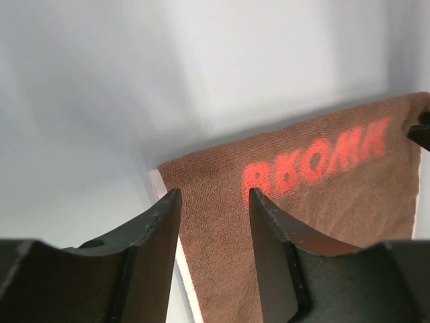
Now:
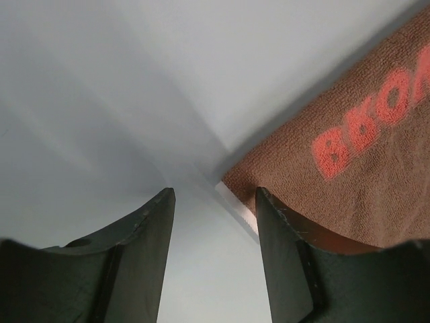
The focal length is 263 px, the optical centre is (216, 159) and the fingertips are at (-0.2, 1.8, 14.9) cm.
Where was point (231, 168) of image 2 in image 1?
[170, 160]
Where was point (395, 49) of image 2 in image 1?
[325, 124]
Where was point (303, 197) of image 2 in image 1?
[221, 215]
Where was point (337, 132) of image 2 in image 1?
[267, 168]
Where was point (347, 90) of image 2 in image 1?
[284, 137]
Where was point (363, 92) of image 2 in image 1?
[295, 144]
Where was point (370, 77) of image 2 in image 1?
[303, 135]
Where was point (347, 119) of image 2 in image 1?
[277, 161]
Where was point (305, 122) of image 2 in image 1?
[245, 147]
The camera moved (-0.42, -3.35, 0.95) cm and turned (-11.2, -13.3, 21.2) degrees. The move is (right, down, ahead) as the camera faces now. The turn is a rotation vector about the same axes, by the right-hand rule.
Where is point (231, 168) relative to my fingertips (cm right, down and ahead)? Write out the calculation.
In image 1: (170, 160)
Lens distortion: small
Without the rotation = (170, 160) rotated by (11.2, 13.3, -21.2) degrees = (224, 115)
Shift in y = 115 − 168 = -53 px
Pixels from centre = 115 − 159 = -44 px
Depth = (focal length × move down − pixels from centre × move ahead) ÷ shift = (263 × (-3.35) − (-44) × 0.95) ÷ (-53) = (-881.05 − (-41.8)) ÷ (-53) = -839.25 ÷ (-53) = 15.8 cm
Right of the camera = (x − centre x) × depth ÷ focal length = (231 − 216) × 15.8 ÷ 263 = 0.9 cm
Down from the camera = (y − centre y) × depth ÷ focal length = (168 − 159) × 15.8 ÷ 263 = 0.5 cm
From the fingertips = (right, down, depth) − fingertips = (0.9, 0.5, 15.8) − (-0.2, 1.8, 14.9) = (1.1, -1.3, 0.9) cm
Between the fingers? maybe
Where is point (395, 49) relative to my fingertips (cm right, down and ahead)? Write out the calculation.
In image 1: (325, 124)
Lens distortion: small
Without the rotation = (325, 124) rotated by (11.2, 13.3, -21.2) degrees = (379, 3)
Shift in y = 3 − 49 = -46 px
Pixels from centre = 3 − 159 = -156 px
Depth = (focal length × move down − pixels from centre × move ahead) ÷ shift = (263 × (-3.35) − (-156) × 0.95) ÷ (-46) = (-881.05 − (-148.2)) ÷ (-46) = -732.85 ÷ (-46) = 15.9 cm
Right of the camera ≈ 11.0 cm
Down from the camera ≈ -6.7 cm
From the fingertips = (right, down, depth) − fingertips = (11.0, -6.7, 15.9) − (-0.2, 1.8, 14.9) = (11.2, -8.5, 1.0) cm
Between the fingers? no
